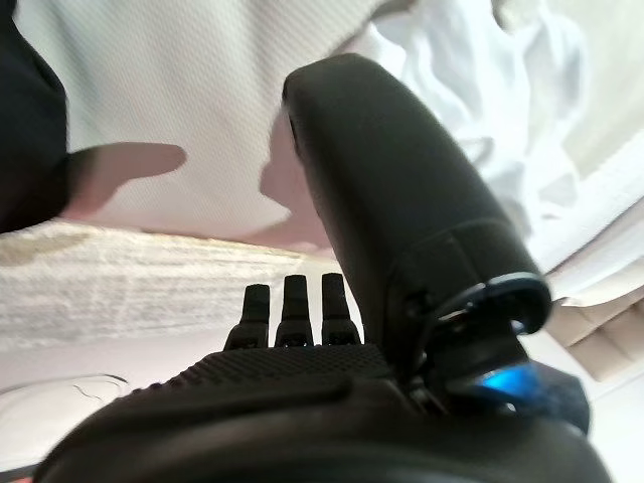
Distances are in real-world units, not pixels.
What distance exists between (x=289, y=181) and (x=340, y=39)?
9.0 cm

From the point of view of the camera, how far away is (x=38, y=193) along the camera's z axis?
0.627 feet

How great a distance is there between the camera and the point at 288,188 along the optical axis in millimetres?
216

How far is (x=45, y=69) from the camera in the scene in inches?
5.88

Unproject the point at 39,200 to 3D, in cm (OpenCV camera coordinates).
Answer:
(-17.6, -2.2, 19.5)

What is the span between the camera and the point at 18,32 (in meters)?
0.14

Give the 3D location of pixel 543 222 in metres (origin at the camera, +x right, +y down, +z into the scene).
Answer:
(0.331, -0.019, 0.453)

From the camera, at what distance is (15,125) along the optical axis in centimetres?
15.7

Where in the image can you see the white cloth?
(473, 91)

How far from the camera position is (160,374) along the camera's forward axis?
1.44 metres

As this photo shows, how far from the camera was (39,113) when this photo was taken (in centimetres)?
15.8

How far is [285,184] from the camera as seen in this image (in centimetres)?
21.2
